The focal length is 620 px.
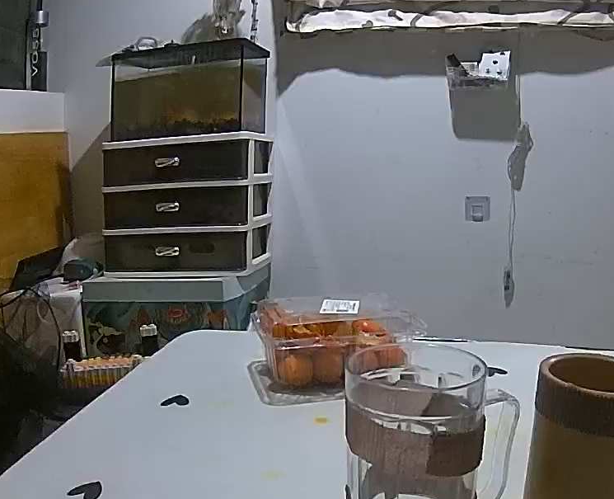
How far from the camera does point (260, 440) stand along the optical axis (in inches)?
20.45

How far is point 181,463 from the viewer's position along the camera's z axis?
0.479 metres

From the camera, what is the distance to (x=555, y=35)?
1.243m

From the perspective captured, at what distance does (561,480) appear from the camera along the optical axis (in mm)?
311

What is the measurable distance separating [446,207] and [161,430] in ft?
3.184

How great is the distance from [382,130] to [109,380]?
0.781 meters

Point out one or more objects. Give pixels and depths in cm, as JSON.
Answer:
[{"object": "fish tank", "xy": [189, 92], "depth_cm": 126.7}, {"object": "grey table", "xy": [208, 442], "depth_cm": 51.3}, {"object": "brown cylinder cup", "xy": [589, 458], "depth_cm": 30.0}]

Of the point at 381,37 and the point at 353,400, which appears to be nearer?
the point at 353,400

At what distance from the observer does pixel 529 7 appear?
121.6cm

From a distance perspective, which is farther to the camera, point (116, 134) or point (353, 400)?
point (116, 134)

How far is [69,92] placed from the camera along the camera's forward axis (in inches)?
59.44

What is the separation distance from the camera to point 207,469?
464 millimetres

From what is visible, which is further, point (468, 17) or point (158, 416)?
point (468, 17)

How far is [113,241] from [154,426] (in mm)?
813

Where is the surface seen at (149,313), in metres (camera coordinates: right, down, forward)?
(-0.316, 0.117, 1.206)

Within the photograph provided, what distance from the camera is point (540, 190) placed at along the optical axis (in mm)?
1305

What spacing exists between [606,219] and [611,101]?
27.3 centimetres

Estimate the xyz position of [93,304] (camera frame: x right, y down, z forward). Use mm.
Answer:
(-447, 98, 1233)
